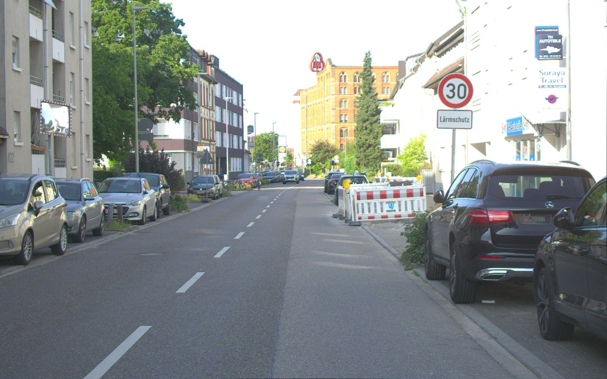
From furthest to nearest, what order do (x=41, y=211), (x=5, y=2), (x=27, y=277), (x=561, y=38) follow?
(x=5, y=2)
(x=561, y=38)
(x=41, y=211)
(x=27, y=277)

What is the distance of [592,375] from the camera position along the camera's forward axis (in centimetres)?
797

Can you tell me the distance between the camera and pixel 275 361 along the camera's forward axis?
8.67 meters

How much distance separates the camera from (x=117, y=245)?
22.9 meters

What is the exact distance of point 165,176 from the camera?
132 feet

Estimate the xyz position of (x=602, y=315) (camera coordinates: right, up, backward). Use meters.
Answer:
(2.21, -0.95, -7.97)

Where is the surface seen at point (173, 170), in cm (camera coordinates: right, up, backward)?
(-536, 63, -4544)

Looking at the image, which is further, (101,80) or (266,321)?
(101,80)

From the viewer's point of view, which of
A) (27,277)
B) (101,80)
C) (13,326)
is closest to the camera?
(13,326)

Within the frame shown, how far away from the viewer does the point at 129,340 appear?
978cm

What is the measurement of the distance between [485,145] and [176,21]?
3562 cm

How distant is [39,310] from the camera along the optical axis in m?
12.2

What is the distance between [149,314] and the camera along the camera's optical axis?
11498mm

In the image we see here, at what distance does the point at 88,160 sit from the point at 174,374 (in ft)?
144

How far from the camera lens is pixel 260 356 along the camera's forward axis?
352 inches

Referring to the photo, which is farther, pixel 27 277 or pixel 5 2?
pixel 5 2

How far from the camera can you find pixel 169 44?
76683 mm

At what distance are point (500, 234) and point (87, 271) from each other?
773cm

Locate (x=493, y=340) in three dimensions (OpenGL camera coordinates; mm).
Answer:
(1762, -1412, -9941)

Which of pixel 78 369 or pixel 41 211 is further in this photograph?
pixel 41 211

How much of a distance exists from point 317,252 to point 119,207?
13.6 meters

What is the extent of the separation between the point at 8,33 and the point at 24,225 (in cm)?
2198

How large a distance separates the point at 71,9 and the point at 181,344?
41.1 m
